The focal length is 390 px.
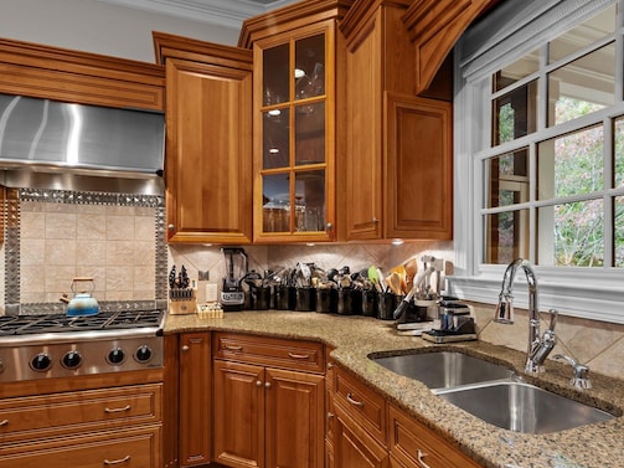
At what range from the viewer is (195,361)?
2.16 m

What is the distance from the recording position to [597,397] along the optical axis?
107 cm

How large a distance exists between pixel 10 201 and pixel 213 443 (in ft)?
6.33

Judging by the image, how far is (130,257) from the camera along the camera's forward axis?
2.68 metres

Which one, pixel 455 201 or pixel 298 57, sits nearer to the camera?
pixel 455 201

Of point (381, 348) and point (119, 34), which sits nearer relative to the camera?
point (381, 348)

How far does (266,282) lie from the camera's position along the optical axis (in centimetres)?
272

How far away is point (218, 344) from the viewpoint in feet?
7.16

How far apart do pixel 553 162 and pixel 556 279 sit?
0.51m

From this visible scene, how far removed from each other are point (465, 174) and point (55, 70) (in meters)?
2.41

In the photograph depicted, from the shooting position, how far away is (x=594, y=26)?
1478 mm

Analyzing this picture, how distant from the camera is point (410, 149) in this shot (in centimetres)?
198

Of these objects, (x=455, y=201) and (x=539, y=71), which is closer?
(x=539, y=71)

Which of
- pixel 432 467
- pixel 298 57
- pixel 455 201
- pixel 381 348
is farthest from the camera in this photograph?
pixel 298 57

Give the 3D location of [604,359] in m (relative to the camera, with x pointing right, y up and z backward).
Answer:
(0.96, -0.41, -1.26)

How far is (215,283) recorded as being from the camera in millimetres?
2685

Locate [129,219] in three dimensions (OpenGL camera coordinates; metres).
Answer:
(-1.24, 0.10, -2.68)

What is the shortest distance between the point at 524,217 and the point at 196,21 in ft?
8.73

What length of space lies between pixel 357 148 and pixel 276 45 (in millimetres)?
915

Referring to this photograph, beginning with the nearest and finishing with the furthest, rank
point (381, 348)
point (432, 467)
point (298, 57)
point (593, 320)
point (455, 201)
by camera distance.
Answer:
point (432, 467), point (593, 320), point (381, 348), point (455, 201), point (298, 57)

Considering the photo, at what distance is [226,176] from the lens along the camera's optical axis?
2555 millimetres

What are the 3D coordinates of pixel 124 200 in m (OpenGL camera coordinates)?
(-1.27, 0.22, -2.68)

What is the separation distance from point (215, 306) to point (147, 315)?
42 cm
